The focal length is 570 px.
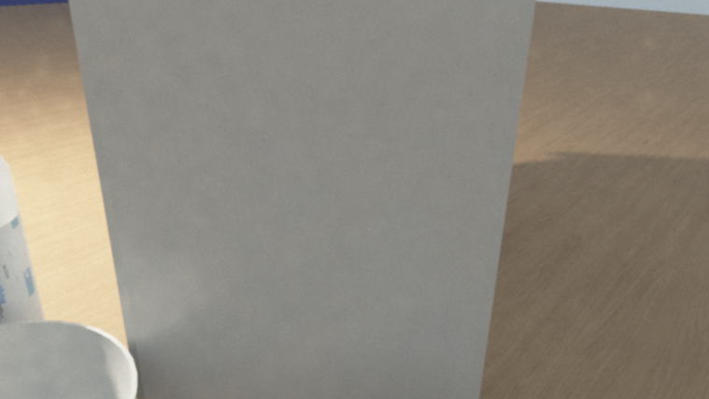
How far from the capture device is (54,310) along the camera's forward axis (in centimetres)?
59.1

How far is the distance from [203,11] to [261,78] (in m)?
0.048

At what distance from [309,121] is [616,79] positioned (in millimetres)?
1639

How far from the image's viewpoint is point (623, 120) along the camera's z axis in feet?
4.294

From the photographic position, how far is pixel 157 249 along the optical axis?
386 mm

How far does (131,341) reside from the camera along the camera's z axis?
0.425 metres

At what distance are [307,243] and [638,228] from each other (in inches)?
23.66

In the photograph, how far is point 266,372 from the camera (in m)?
0.422

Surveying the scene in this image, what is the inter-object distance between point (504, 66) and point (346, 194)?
122mm

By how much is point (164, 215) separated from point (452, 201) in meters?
0.188

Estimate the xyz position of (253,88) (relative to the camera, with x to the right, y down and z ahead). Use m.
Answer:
(-0.060, -0.066, 0.335)

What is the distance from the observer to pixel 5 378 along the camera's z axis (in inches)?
17.49

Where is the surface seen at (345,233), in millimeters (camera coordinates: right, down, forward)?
(-6, 22, 370)

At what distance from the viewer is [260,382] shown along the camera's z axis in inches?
16.80

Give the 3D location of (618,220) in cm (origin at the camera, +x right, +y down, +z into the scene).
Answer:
(38.1, 3.1, 81.6)

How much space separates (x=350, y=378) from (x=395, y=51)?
238mm

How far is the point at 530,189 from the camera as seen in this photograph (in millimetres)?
917

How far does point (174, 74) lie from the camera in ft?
1.101
